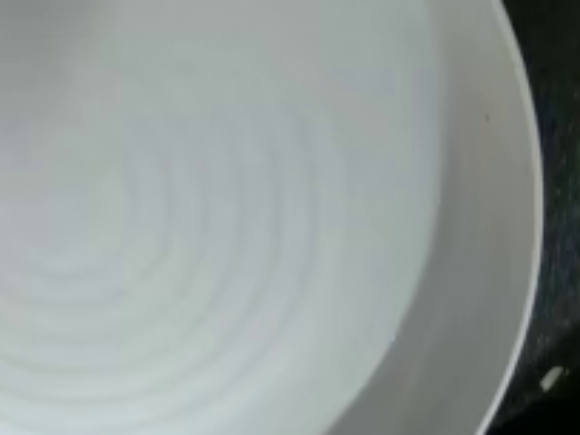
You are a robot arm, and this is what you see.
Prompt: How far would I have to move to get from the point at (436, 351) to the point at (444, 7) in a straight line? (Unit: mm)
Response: 66 mm

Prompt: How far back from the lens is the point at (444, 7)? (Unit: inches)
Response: 6.6 in

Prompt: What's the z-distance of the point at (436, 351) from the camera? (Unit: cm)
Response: 17.8 cm

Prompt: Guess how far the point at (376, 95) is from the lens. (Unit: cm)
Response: 17.5 cm

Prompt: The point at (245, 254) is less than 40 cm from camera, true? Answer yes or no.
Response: Yes

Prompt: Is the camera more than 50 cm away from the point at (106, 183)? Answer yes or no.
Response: No

